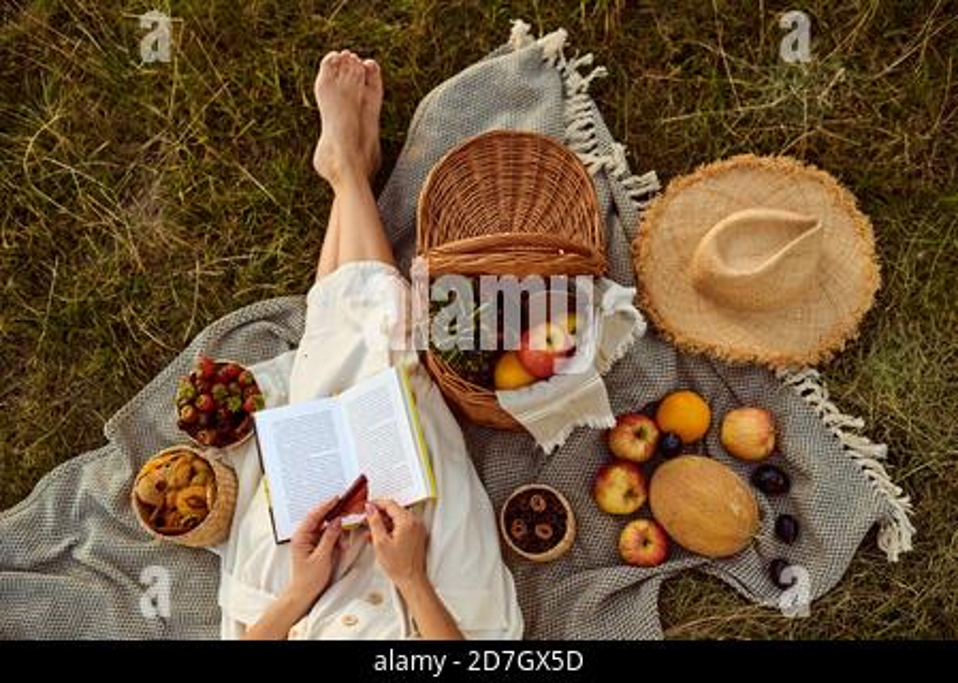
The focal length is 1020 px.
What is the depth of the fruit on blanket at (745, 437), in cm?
277.1
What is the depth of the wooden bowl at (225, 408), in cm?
276.2
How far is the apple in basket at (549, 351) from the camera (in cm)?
244.5
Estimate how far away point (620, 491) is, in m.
2.764
